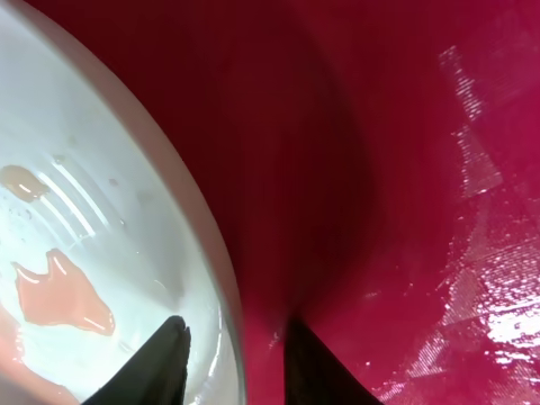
Question: What forward distance along the approach axis separates the fingertips from the white plate at (0,99) (inches)? Number only.
Answer: 1.3

Question: In the gripper's frame of reference, is the white plate at (0,99) up or down from the jaws' axis, and how much (inches)?
Answer: up: 2.2

Question: Side of the white plate at (0,99) with respect to the end effector: left or right?
Answer: left

